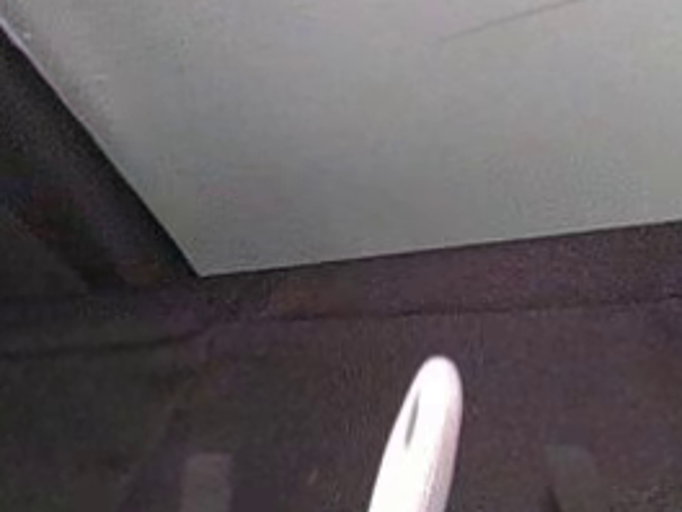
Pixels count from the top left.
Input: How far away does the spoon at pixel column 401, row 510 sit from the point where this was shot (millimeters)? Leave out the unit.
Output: 147
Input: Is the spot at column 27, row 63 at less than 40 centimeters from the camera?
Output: Nope.
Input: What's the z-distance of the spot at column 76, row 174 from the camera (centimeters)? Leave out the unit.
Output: 97.4
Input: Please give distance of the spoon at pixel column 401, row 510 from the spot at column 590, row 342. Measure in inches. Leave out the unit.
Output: 9.8
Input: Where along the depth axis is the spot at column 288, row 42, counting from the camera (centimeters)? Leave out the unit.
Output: 82.2
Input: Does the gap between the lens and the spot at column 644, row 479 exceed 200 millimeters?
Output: Yep.
